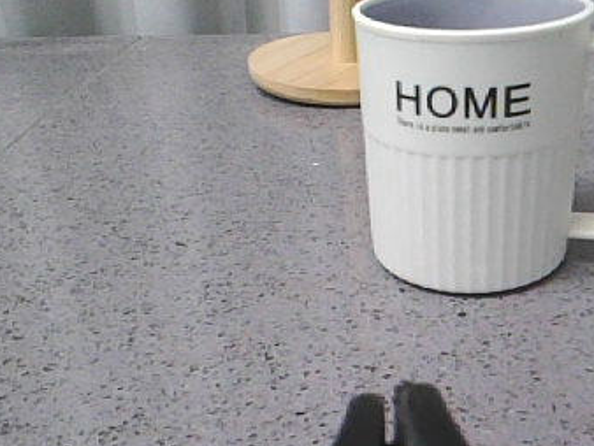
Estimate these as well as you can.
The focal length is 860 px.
**Distance from the spot at pixel [269, 258] to the spot at pixel [155, 71]? [m]**
My estimate is 0.303 m.

**State how much farther from the camera the spot at pixel [269, 258] is than the spot at pixel [552, 188]. [m]**
0.056 m more distance.

**Along the viewing direction, how far away is the spot at pixel [74, 387]? [m]**
Its depth is about 0.277 m.

**Could you estimate how far the spot at pixel [51, 417] is from the camera? [m]**
0.264 m from the camera.

**How much is the distance from the spot at pixel [74, 387] to the spot at pixel [51, 417]? [m]**
Around 0.015 m.

**The spot at pixel [155, 71] nearer to the lens than the spot at pixel [517, 271]? Reply YES or NO.**
NO

**Could you check if the spot at pixel [515, 137] is closer to the camera than 0.2 m? Reply YES or NO.**
NO

**Calculate the distance from the spot at pixel [517, 271] to the spot at pixel [552, 188]. [m]**
It's about 0.033 m.

